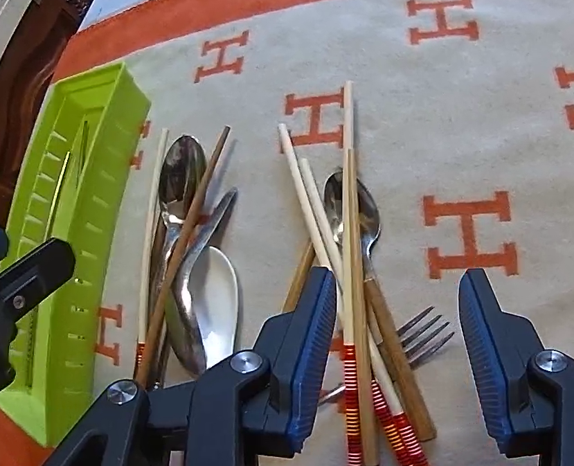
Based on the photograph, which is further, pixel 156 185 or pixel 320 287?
pixel 156 185

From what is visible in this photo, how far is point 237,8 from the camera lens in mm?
332

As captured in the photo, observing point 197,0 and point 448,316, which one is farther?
point 197,0

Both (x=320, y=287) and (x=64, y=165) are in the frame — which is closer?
(x=320, y=287)

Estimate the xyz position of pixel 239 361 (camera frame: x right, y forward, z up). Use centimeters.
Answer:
(-1.0, 8.3, -2.6)

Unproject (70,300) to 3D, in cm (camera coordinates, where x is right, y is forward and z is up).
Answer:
(-16.0, 27.9, -5.2)

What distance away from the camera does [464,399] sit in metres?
0.18

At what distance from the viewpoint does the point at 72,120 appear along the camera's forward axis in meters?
0.38

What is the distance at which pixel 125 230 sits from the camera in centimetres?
31.5

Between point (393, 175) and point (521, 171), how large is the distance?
7.0 cm

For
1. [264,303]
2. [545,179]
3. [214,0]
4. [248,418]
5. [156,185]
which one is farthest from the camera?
[214,0]

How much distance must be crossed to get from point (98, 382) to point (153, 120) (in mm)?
212

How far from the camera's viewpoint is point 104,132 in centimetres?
29.8

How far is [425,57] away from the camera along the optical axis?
0.782ft

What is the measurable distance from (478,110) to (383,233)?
0.09 metres

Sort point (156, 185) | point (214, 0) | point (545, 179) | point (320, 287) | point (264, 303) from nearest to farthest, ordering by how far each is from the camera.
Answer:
point (320, 287)
point (545, 179)
point (264, 303)
point (156, 185)
point (214, 0)

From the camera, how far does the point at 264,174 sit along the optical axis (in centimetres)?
26.7

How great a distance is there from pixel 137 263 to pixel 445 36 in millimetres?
264

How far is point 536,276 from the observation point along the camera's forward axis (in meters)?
0.18

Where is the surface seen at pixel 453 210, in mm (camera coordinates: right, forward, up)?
(86, 208, 11)

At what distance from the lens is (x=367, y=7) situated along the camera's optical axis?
0.885 feet

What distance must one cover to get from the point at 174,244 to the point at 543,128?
0.24 metres

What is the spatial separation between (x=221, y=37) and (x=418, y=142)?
0.20 metres
